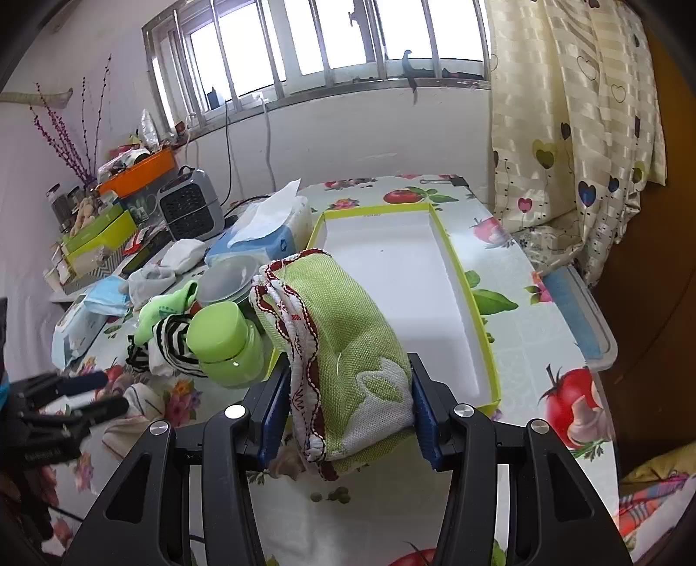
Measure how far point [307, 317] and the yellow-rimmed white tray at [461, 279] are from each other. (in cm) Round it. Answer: 16
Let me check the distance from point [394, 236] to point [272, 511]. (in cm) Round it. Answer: 32
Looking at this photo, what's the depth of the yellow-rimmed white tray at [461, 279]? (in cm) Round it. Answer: 22
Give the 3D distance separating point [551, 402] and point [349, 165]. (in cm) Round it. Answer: 69
